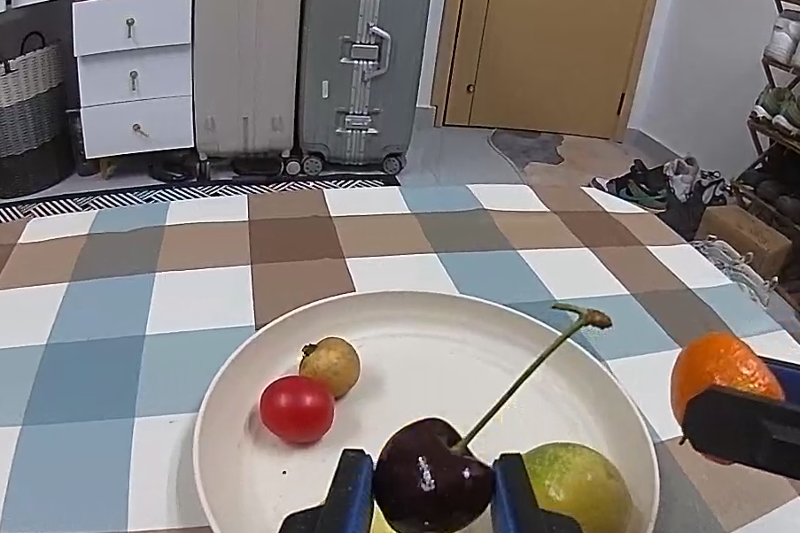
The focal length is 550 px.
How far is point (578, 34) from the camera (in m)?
2.379
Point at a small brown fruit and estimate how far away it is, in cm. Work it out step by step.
Position in the image: (333, 366)
Edges: (307, 347), (357, 381)
Size in the image = √((357 - 307)² + (381 - 347)²) = 60 px
True size ≈ 3.2 cm
Distance from the camera = focal length × true size / size in the image = 550 × 3.2 / 60 = 29.3 cm
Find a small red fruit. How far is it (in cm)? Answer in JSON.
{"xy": [298, 407], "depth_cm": 25.8}
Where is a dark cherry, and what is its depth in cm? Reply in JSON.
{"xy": [433, 491], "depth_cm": 11.0}
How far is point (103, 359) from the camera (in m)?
0.300
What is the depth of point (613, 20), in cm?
237.4
